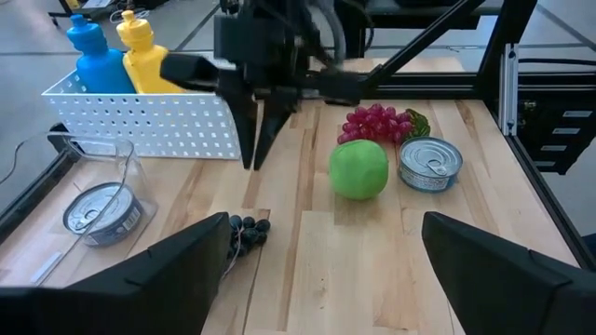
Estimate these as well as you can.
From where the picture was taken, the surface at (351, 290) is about 13.0 inches away.
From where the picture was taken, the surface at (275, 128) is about 11.4 inches away.
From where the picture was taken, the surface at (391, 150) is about 19.1 inches away.
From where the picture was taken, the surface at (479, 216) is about 15.3 inches away.
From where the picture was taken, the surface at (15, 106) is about 97.8 inches away.
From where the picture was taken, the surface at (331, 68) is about 10.6 inches away.
